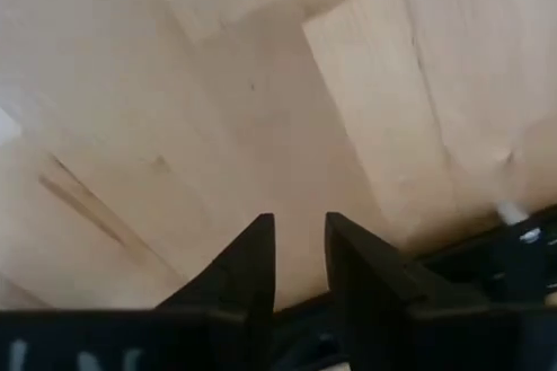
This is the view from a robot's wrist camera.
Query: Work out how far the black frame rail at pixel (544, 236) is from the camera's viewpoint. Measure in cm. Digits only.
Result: 25.3
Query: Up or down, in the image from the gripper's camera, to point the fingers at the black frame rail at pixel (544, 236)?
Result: down
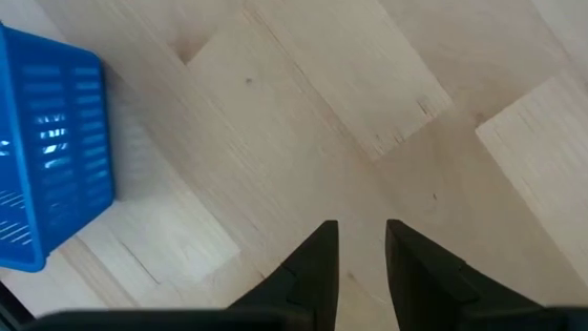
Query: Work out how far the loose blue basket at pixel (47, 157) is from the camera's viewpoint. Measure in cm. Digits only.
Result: 15.4
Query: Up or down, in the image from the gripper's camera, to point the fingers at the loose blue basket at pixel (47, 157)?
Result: up
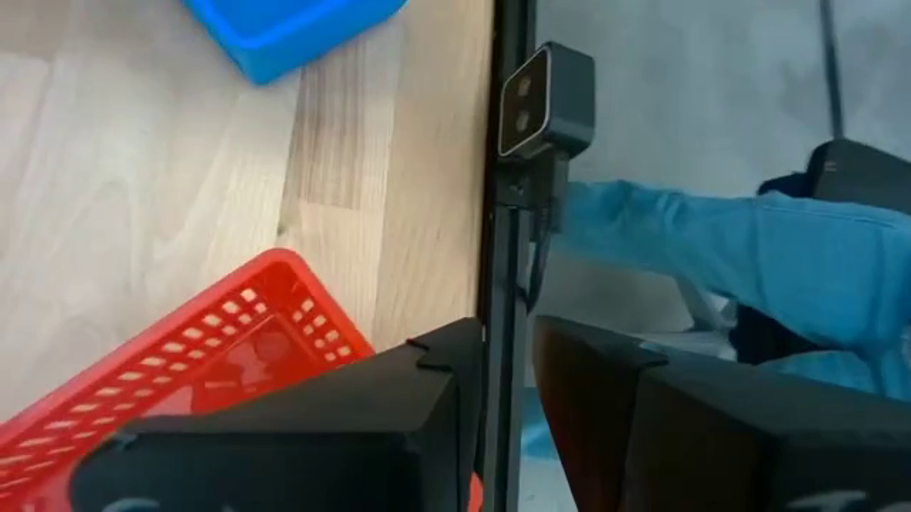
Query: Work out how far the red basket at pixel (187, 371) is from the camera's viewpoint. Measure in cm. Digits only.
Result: 17.6
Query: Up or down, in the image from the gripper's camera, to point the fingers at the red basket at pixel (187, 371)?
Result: down
